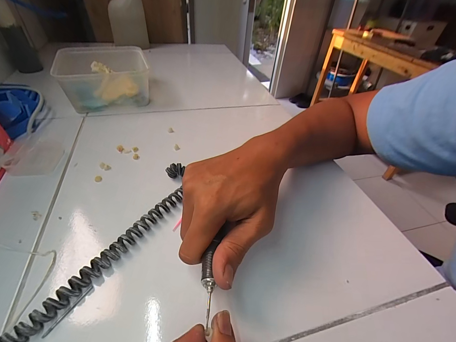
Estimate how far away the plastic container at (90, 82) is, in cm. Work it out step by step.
Endpoints: (50, 74), (148, 74)
Real size ~ 20.4 cm
Size in pixels = 148 - 50 = 98 px
Focal length ~ 220 px
Depth = focal length * real size / size in pixels = 220 * 20.4 / 98 = 45.8 cm
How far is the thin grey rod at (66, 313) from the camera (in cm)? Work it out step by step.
Endpoints: (92, 285), (41, 337)
Real size ~ 6.2 cm
Size in pixels = sqrt((92 - 41)**2 + (337 - 285)**2) = 73 px
Depth = focal length * real size / size in pixels = 220 * 6.2 / 73 = 18.7 cm
